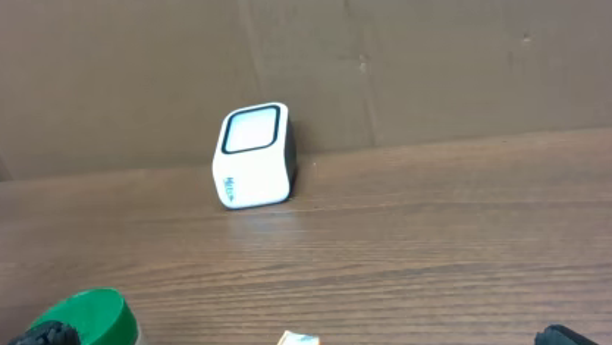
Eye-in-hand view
[INFO] distant one of the surface at (259, 16), the surface at (606, 300): the surface at (259, 16)
[INFO] the surface at (517, 90) distance from viewpoint: 57.0 cm
[INFO] camera distance difference the surface at (82, 150) vs the surface at (59, 247): 25.7 cm
[INFO] the surface at (78, 112) distance to camera: 82.4 cm
[INFO] the surface at (210, 110) depth (from camera): 72.9 cm
[INFO] the surface at (517, 90) to the surface at (259, 16) dist: 34.0 cm
